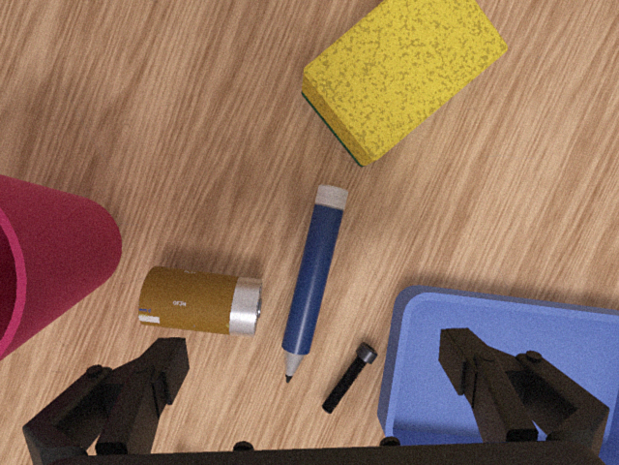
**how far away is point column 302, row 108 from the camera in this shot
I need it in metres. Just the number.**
0.214

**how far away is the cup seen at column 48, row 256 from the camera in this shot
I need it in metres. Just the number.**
0.134

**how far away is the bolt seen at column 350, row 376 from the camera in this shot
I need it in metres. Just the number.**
0.219

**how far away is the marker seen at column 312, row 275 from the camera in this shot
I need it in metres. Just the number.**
0.204

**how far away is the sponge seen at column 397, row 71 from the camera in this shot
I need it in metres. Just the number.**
0.178

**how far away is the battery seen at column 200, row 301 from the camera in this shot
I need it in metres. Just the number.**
0.187

